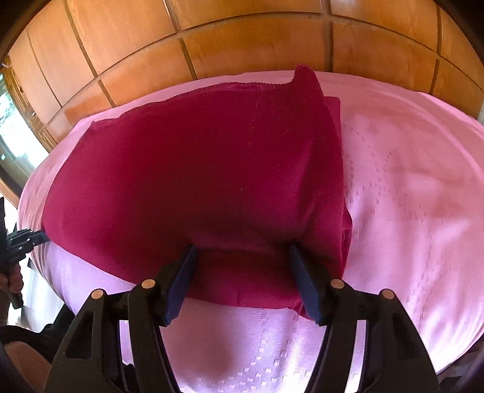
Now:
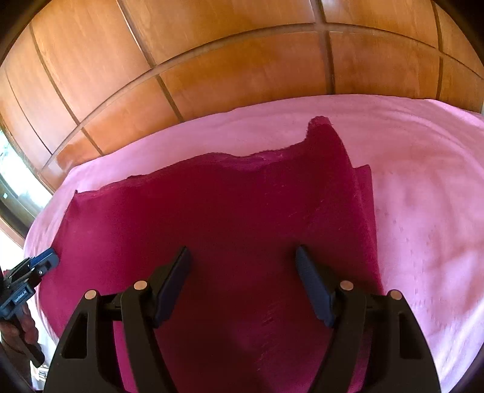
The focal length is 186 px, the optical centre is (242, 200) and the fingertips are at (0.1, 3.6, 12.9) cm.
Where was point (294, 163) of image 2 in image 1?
[283, 93]
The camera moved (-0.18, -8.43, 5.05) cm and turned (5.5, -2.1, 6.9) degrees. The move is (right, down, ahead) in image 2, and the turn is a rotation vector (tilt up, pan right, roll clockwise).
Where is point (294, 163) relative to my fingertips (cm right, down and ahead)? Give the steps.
Match in image 1: (283, 93)
Lens distortion: too large to triangulate
Depth ~ 15.4 cm
Right of the camera ~ 4.5 cm
Down from the camera ~ -3.3 cm
Offset = (right, down, depth) - fingertips = (4.5, -3.3, 15.4) - (0.1, 3.6, 12.9) = (4.4, -6.9, 2.5) cm
Between the fingers? no
